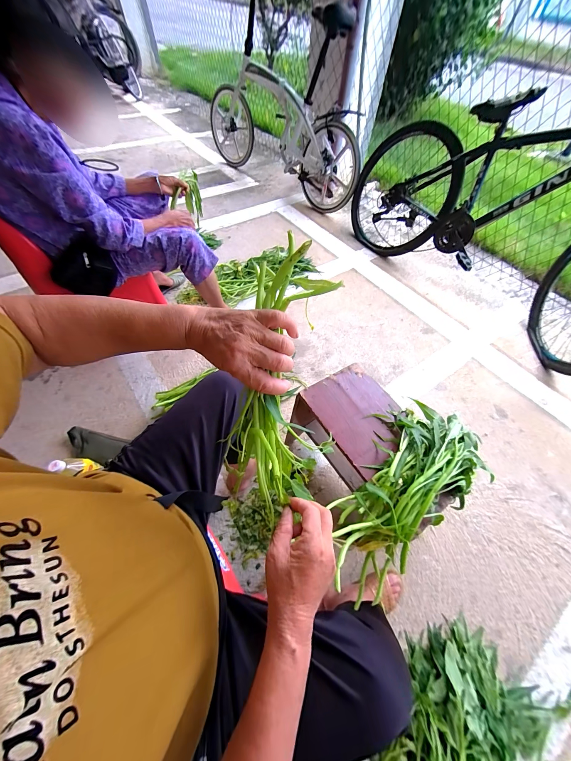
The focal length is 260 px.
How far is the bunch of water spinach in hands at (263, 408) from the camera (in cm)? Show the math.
Endpoints: (310, 241), (271, 523)
Real size ~ 33.4 cm
Size in pixels = sqrt((310 - 271)**2 + (523 - 241)**2) = 285 px
Depth = focal length * real size / size in pixels = 260 * 33.4 / 285 = 30.5 cm
